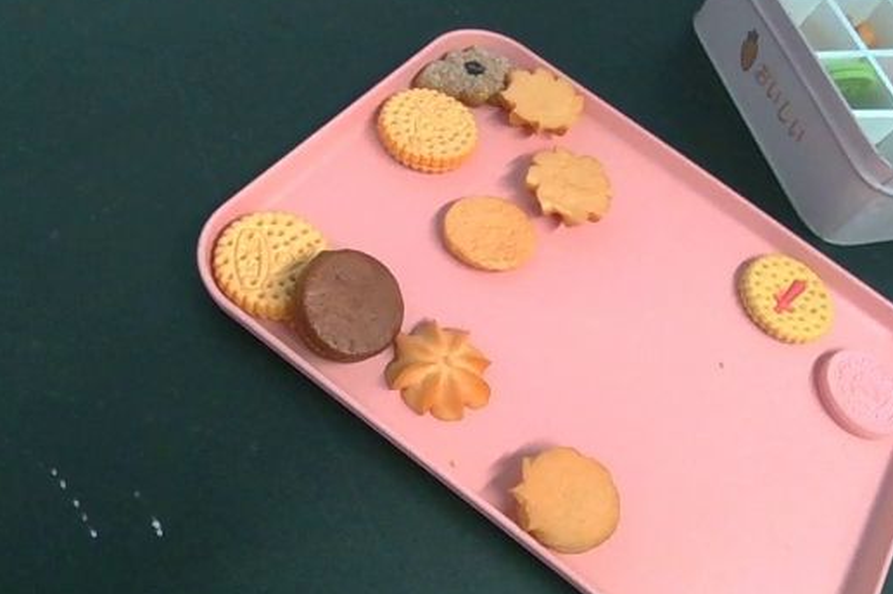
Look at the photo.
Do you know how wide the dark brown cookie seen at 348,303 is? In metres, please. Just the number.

0.04

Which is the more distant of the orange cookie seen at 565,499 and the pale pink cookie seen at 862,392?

pale pink cookie

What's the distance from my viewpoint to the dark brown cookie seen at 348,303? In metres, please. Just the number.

0.29

